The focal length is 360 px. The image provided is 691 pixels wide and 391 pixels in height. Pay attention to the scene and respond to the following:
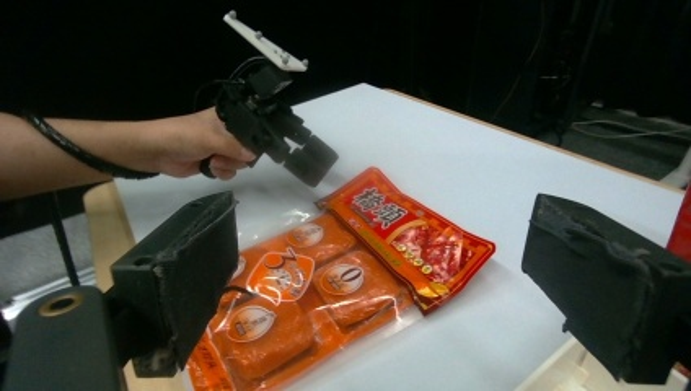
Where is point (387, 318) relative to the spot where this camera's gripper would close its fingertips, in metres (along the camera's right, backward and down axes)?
(0.025, -0.170, 0.092)

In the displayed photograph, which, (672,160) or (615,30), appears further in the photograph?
(615,30)

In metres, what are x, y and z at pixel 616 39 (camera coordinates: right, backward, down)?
(1.343, -1.735, -0.766)

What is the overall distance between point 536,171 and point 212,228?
447 mm

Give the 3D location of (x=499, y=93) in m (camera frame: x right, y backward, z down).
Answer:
(0.664, -1.515, -0.435)

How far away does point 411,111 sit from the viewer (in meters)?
0.61

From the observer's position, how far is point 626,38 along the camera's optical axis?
5.607 feet

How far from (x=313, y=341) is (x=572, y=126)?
200.9 cm

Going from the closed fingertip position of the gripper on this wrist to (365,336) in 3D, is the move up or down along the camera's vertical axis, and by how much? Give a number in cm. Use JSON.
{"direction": "down", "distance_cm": 10.3}

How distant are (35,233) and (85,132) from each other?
4.798ft

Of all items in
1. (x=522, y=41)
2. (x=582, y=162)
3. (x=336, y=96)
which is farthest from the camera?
(x=522, y=41)

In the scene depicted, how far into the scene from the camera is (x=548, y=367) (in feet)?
0.63

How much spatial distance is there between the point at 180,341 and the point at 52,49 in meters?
1.23

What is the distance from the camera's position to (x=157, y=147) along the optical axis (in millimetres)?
361

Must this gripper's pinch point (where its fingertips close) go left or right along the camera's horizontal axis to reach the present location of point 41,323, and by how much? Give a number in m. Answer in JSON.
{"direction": "left", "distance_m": 0.055}

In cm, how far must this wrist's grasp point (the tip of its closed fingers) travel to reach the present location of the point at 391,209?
27.1

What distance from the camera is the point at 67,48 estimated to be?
37.68 inches

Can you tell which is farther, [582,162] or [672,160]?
[672,160]

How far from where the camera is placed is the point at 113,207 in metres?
0.47

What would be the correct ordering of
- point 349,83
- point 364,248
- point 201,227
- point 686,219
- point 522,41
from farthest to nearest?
point 349,83 → point 522,41 → point 364,248 → point 686,219 → point 201,227

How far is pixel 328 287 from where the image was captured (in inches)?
11.84

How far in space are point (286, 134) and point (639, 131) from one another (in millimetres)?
2005

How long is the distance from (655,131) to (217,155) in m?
2.10

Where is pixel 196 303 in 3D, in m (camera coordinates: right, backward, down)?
(-0.031, -0.074, 0.023)

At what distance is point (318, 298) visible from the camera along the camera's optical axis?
0.963 feet

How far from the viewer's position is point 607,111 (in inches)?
74.33

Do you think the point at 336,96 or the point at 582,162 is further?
the point at 336,96
